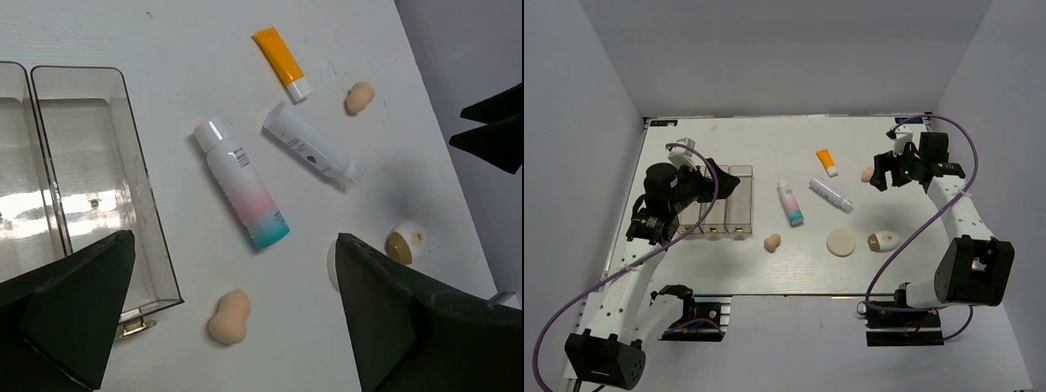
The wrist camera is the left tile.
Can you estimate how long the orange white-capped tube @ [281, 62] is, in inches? roughly 5in
